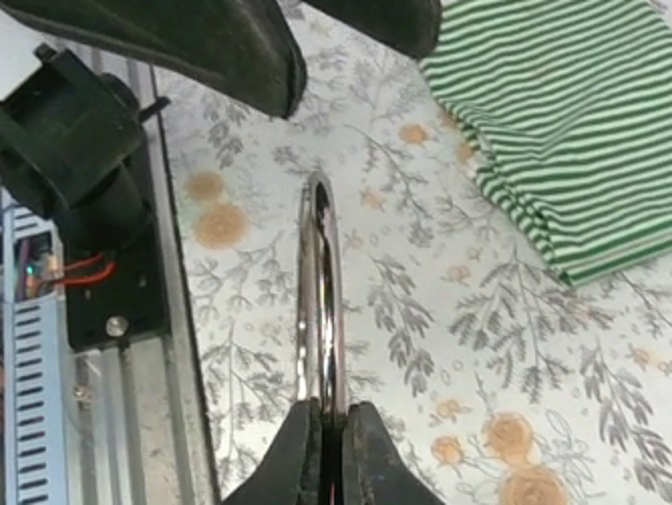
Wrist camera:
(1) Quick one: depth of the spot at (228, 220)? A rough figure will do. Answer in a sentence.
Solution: In camera coordinates, the spot at (228, 220) has a depth of 58 centimetres.
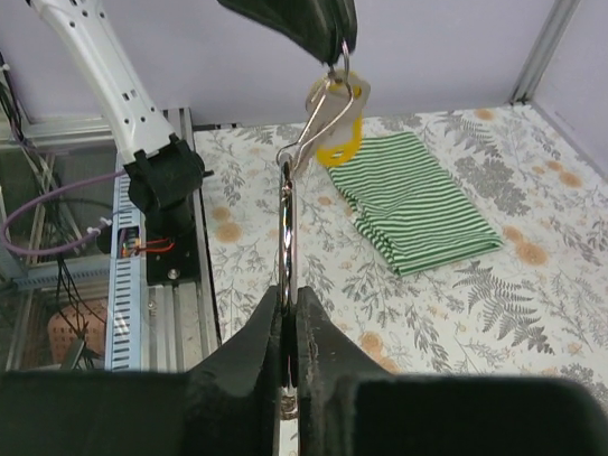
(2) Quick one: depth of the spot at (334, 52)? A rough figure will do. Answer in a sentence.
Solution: In camera coordinates, the spot at (334, 52) has a depth of 15 centimetres.
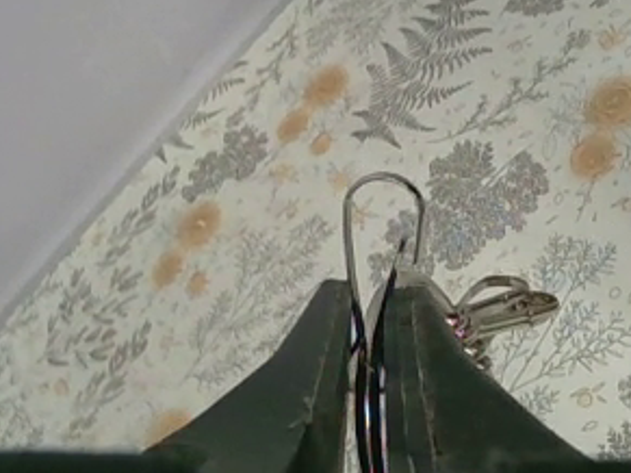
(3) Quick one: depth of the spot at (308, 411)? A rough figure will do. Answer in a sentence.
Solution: In camera coordinates, the spot at (308, 411) has a depth of 9 centimetres.
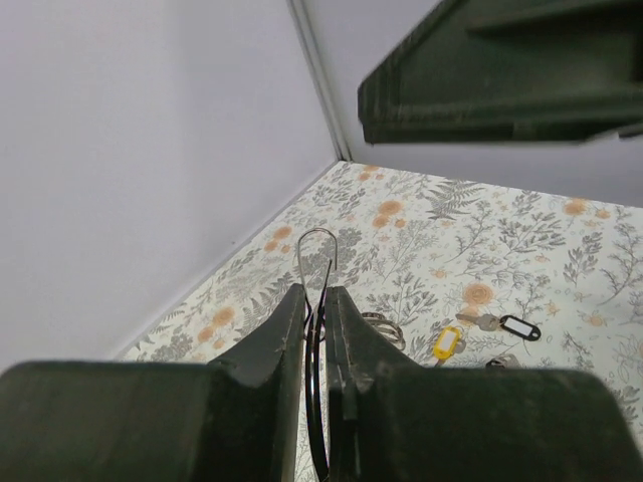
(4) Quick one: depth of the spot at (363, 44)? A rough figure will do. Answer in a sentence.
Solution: In camera coordinates, the spot at (363, 44) has a depth of 76 centimetres.
